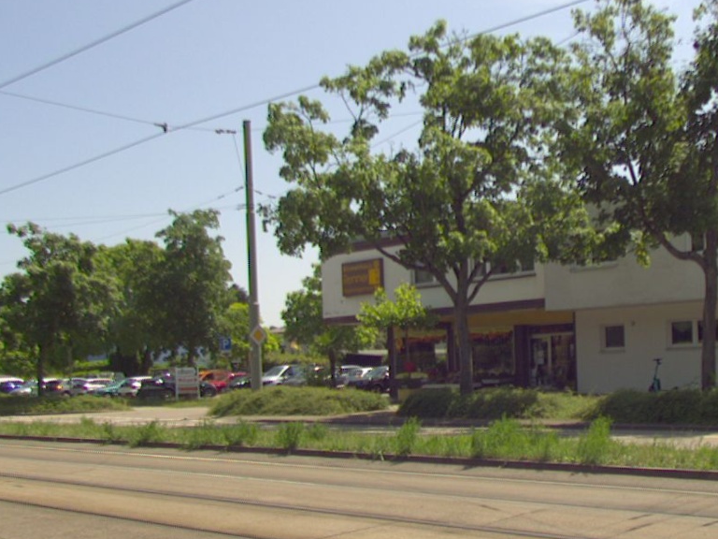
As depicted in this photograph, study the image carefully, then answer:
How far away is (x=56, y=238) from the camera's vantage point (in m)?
49.6

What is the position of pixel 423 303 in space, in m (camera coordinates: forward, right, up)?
(37.58, 2.63, -1.36)

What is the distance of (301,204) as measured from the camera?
2616cm

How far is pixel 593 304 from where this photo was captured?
3180cm

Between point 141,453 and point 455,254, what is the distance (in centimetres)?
1164

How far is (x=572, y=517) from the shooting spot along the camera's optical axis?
8.69 meters

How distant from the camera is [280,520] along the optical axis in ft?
31.1

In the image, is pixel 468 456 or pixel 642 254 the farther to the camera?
pixel 642 254

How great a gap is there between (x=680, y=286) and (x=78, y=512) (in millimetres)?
23126

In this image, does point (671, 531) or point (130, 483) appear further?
point (130, 483)

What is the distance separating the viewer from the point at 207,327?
48.9 meters

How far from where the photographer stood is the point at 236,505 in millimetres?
10759

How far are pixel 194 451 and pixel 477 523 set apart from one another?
10.4 meters

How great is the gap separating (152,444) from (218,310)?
31.1 meters

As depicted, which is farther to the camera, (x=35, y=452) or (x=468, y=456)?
(x=35, y=452)

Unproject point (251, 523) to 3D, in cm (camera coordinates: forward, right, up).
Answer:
(936, -108, -250)

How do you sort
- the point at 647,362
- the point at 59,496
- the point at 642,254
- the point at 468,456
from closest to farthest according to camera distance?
the point at 59,496, the point at 468,456, the point at 642,254, the point at 647,362

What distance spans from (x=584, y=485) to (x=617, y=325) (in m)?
23.0

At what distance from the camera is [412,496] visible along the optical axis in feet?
35.8

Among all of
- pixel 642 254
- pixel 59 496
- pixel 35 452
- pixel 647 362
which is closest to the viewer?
pixel 59 496

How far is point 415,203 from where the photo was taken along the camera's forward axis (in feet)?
90.1

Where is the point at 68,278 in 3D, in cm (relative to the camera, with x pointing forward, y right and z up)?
(4482, -1334, -52)

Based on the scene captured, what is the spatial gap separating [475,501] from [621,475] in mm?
2419
